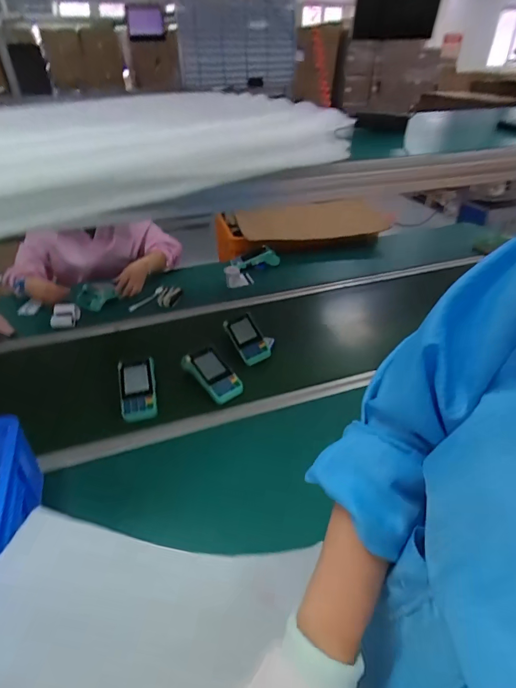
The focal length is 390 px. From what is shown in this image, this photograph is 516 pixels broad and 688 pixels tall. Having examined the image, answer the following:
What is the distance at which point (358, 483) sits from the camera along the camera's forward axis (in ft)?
1.09

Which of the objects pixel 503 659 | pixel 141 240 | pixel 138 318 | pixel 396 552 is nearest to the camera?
pixel 503 659

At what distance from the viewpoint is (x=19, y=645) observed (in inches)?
16.10

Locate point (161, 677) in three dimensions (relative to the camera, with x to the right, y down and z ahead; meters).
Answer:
(-0.102, 0.352, 0.412)

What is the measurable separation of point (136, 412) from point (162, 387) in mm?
93

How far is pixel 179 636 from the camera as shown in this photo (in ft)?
1.44

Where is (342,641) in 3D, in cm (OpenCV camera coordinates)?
(6.9, 24.2, 31.8)

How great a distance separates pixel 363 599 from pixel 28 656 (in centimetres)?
35.2

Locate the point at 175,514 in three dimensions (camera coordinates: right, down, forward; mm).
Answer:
(-154, 318, 728)

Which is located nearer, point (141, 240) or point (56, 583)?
point (56, 583)

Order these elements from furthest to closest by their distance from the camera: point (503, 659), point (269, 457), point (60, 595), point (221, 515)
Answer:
point (269, 457) > point (221, 515) > point (60, 595) > point (503, 659)

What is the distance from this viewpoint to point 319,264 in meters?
1.52

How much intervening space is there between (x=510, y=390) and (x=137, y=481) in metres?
0.69

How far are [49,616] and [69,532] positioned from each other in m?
0.09

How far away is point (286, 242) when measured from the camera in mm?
1588

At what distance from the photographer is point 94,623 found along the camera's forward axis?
17.21 inches

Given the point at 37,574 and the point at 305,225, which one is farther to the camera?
the point at 305,225

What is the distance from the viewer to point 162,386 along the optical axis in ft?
2.99

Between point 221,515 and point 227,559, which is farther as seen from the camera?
point 221,515

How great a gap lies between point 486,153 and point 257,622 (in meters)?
0.89

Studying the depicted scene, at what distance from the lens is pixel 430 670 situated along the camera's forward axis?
11.07 inches

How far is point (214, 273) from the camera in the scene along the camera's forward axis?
52.68 inches

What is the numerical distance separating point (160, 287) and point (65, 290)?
0.29m
